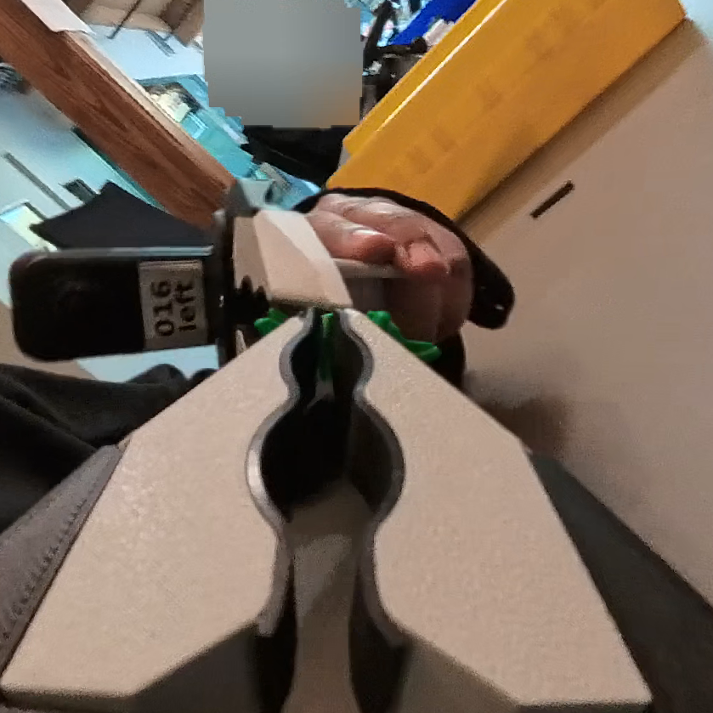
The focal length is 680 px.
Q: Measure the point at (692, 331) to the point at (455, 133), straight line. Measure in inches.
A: 13.2 inches.
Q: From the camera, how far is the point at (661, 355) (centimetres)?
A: 25.8 centimetres.
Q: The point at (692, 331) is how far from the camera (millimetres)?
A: 255 millimetres.
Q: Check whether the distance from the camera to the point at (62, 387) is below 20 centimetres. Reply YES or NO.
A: NO.
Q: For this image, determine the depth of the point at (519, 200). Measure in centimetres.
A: 50.7 centimetres.
